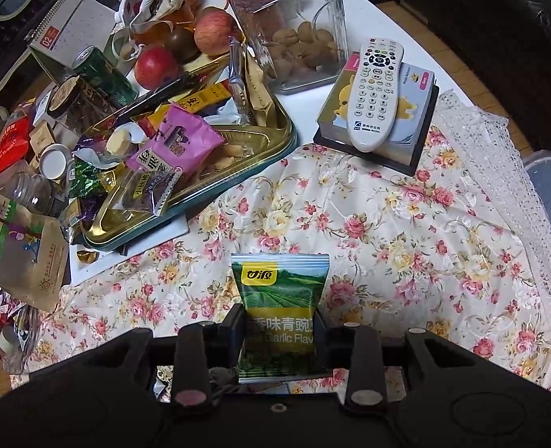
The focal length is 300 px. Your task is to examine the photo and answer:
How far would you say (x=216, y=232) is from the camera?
338 millimetres

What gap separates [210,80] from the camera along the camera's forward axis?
1.220 ft

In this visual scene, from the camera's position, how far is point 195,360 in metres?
0.070

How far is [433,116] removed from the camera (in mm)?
317

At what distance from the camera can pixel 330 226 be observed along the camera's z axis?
0.305m

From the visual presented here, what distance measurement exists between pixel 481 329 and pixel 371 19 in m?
0.481

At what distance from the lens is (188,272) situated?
34.2cm

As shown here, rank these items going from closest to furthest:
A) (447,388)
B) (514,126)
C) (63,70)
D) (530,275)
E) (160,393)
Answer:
(447,388), (530,275), (160,393), (63,70), (514,126)

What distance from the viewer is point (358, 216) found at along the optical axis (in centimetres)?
30.9

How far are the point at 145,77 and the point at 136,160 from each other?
18.7 cm

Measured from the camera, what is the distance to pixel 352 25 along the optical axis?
0.404 m

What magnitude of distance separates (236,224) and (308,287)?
197 mm

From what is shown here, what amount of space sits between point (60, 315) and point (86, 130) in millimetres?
300

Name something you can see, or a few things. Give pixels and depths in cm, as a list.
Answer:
- green pea packet (279, 296): 13.8 cm

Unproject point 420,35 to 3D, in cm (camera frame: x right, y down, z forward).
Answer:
(44.1, -59.1, 71.4)

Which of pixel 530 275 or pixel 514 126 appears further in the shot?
pixel 514 126

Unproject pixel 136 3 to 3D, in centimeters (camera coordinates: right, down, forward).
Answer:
(-29.4, -47.0, 45.5)

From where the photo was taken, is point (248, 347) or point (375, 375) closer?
point (375, 375)
